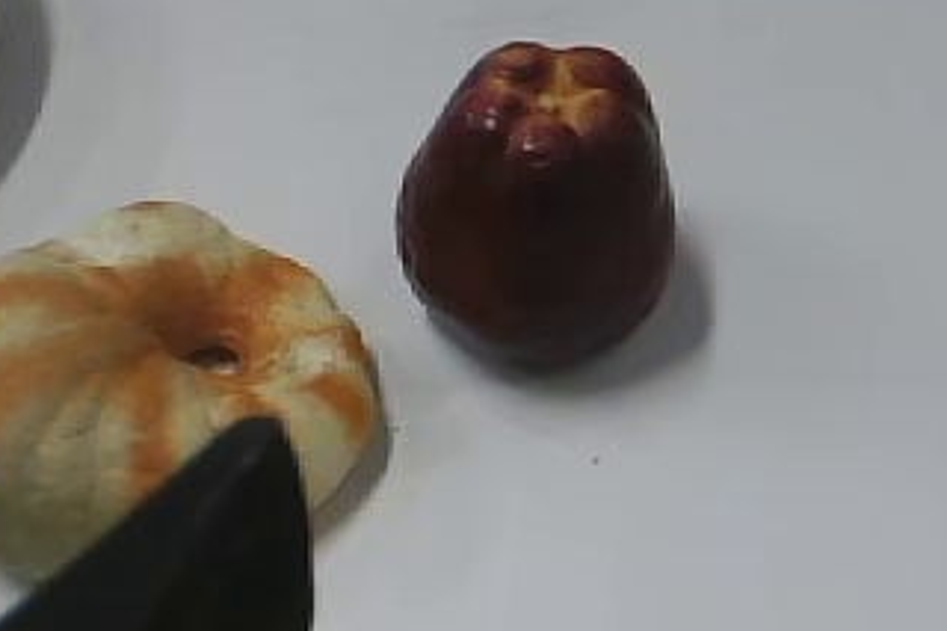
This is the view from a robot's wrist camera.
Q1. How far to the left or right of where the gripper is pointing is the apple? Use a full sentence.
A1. Relative to the jaws, the side-to-side position of the apple is 2.6 centimeters to the left.

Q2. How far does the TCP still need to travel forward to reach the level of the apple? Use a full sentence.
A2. Along the tool axis, the apple sits beyond the tool tip by 20.9 centimeters.

